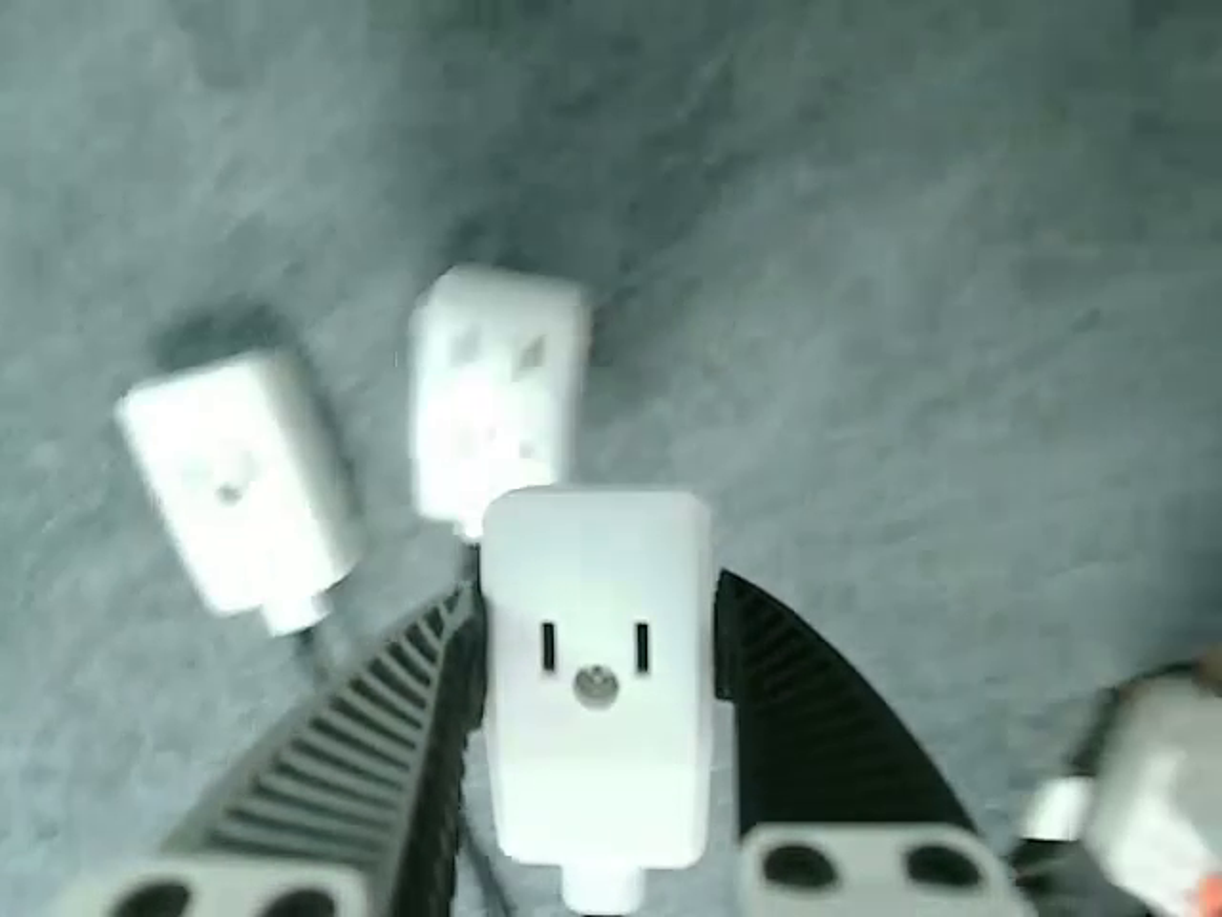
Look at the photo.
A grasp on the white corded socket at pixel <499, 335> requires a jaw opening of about 1.3 in.
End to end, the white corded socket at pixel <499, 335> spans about 2.3 in.
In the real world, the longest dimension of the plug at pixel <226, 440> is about 2.4 in.
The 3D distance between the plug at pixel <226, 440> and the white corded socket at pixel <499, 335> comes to 2.3 in.
